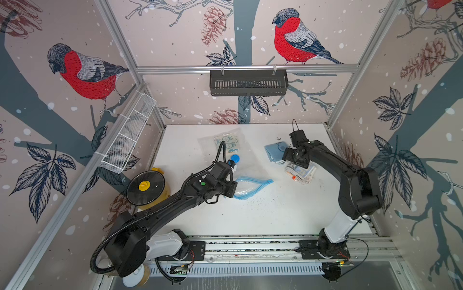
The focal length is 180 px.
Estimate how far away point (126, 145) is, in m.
0.884
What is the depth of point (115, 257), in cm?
41.6
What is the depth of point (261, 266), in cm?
71.7
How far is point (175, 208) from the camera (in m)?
0.488
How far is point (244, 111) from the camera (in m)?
1.202
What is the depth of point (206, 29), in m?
0.829
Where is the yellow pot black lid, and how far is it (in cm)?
(145, 186), 79.0 cm
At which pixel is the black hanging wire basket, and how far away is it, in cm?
(222, 83), 95.4 cm
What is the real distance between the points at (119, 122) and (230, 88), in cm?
60.9
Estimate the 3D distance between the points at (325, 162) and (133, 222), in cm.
58.5
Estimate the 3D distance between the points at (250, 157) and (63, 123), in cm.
82.7
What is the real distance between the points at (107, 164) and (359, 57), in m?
1.257
